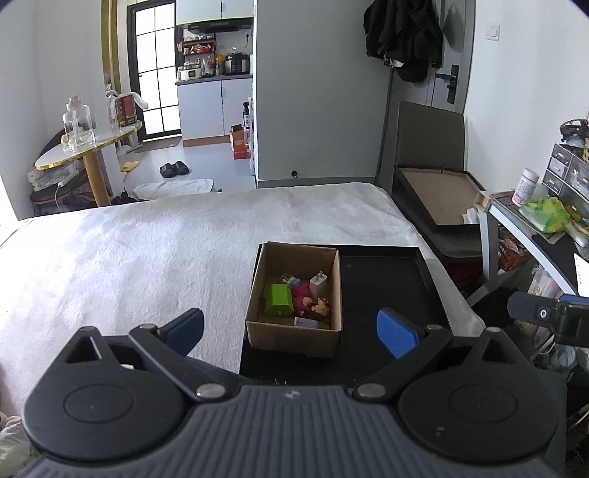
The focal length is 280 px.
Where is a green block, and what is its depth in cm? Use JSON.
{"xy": [279, 296], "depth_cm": 49.0}
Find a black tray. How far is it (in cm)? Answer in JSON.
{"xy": [379, 276], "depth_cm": 60.4}
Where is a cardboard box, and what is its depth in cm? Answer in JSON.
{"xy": [279, 334], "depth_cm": 40.0}
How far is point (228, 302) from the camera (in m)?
0.54
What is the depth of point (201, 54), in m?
2.30
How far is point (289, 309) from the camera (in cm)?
48.5
